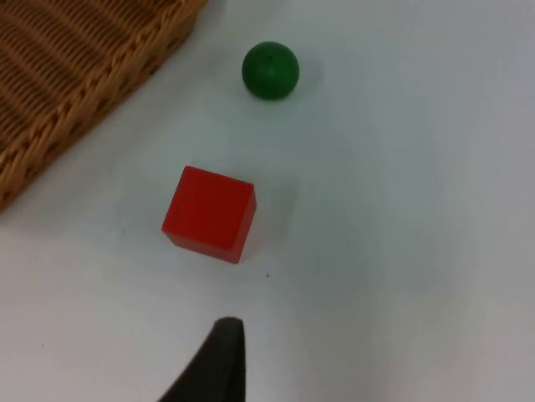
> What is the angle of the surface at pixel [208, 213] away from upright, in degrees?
89
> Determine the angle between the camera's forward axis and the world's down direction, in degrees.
19
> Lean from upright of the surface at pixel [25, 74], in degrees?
89
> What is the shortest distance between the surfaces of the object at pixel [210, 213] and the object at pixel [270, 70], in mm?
83
